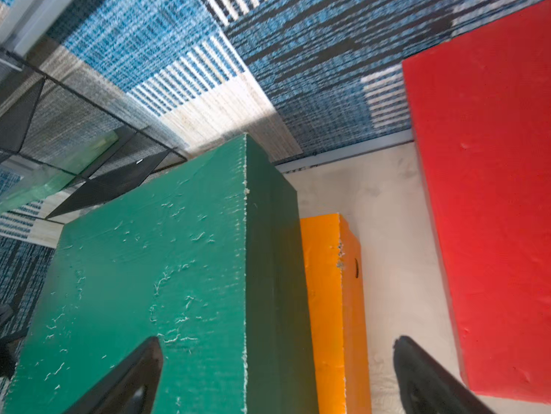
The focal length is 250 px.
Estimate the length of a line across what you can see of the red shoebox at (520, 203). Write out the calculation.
Real size ≈ 34.9 cm
Endpoints: (520, 11), (520, 400)
Apparent size = 400 - 11 = 389 px
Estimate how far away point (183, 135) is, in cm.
50.4
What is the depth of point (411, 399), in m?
0.085
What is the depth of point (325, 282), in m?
0.268
